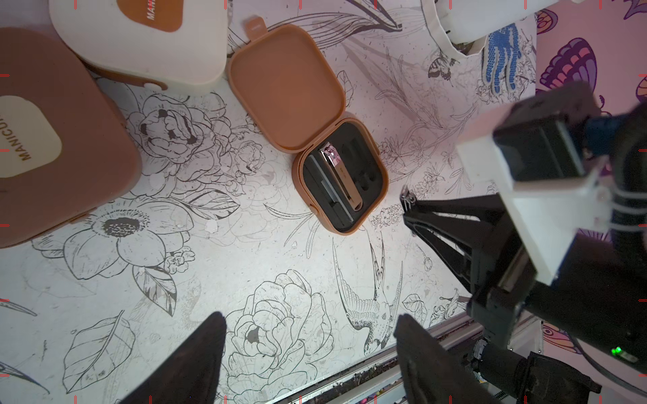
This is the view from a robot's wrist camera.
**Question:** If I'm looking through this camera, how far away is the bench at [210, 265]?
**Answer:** 21.3 centimetres

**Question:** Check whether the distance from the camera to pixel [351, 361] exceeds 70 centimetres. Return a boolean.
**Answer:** false

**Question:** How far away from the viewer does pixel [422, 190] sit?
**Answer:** 35.0 centimetres

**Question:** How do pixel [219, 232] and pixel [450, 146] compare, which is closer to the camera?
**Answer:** pixel [219, 232]

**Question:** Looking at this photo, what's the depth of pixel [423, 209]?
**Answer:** 21.4 centimetres

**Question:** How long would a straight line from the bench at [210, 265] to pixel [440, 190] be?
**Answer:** 35.1 centimetres

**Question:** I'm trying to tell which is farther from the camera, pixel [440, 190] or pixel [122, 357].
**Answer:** pixel [440, 190]

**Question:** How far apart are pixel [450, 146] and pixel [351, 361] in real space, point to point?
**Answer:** 34.4 centimetres

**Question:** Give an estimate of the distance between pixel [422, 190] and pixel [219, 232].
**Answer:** 29.4 centimetres

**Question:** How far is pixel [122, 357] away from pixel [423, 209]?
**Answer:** 28.3 centimetres

